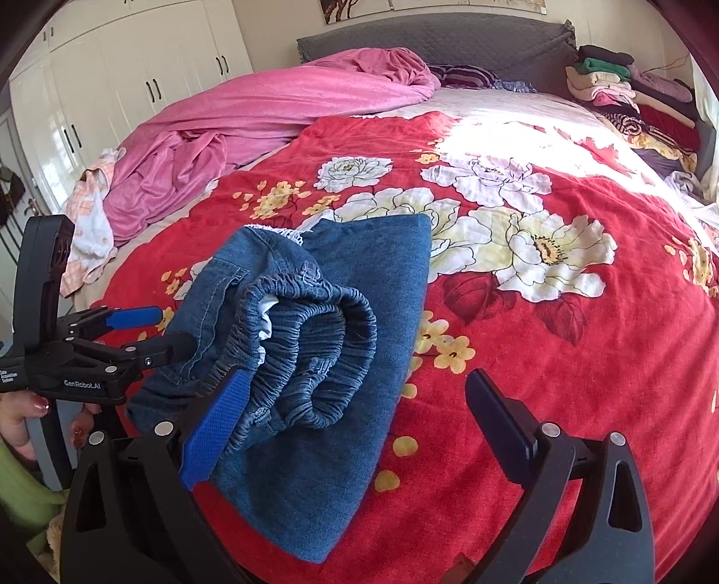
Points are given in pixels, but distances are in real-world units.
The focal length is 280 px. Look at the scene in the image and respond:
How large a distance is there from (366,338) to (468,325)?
0.067 m

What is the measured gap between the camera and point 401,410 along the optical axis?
14.0cm

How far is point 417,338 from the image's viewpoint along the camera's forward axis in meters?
0.164

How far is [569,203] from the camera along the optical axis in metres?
0.234

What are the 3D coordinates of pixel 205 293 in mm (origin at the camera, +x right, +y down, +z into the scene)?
(-110, -1, 177)

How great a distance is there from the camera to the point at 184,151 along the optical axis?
525 mm

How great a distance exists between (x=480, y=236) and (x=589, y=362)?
145 millimetres

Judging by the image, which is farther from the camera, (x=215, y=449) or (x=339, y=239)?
(x=339, y=239)

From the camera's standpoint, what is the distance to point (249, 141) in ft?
2.037

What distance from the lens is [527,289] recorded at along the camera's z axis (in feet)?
0.560

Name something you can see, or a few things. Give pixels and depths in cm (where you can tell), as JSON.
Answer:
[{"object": "grey headboard", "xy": [431, 40]}, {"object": "rumpled pink sheet", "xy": [252, 121], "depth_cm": 59.1}]

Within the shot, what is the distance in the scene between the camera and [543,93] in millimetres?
1097

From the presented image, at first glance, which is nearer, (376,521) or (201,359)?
(376,521)

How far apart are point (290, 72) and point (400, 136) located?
0.439 m

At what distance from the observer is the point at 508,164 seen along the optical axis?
1.015ft

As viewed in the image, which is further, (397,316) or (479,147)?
(479,147)

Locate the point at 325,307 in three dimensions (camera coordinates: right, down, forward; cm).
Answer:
(-1.7, 0.7, 14.2)

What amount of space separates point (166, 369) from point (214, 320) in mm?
59
